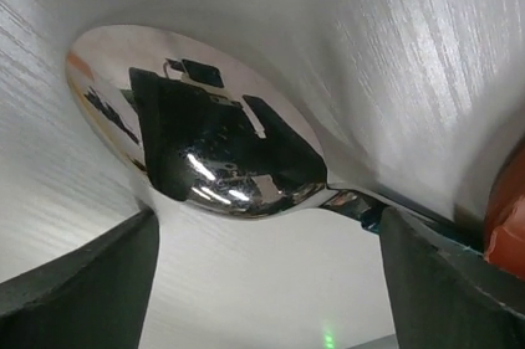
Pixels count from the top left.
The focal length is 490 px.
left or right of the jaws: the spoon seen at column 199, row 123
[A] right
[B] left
B
